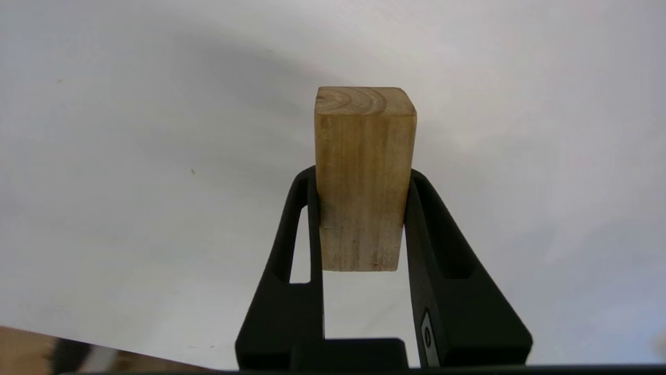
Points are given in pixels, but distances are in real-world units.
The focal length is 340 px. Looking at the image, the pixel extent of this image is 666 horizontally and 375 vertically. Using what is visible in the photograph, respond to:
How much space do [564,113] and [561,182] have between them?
0.162ft

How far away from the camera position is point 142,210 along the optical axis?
0.684ft

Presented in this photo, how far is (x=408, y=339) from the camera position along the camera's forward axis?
11.37 inches

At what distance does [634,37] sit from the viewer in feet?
0.62

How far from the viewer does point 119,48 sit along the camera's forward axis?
167 millimetres

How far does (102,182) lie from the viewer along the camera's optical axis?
19.7cm

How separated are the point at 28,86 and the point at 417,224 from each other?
0.676 feet

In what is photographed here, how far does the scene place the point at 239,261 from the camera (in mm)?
234

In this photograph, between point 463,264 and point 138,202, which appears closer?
point 463,264

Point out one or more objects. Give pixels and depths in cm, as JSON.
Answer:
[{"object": "light-wood block", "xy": [364, 155], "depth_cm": 9.8}]

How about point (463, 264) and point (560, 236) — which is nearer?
point (463, 264)

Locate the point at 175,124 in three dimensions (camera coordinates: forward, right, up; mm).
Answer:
(187, -91, 38)

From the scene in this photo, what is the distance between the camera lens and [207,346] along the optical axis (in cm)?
26.8

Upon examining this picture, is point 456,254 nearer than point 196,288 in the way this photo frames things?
Yes

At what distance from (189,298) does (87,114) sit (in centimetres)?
13.9

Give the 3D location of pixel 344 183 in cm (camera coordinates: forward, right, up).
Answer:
(10.3, 0.2, 0.3)

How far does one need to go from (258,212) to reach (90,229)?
0.11 metres

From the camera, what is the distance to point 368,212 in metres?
0.11
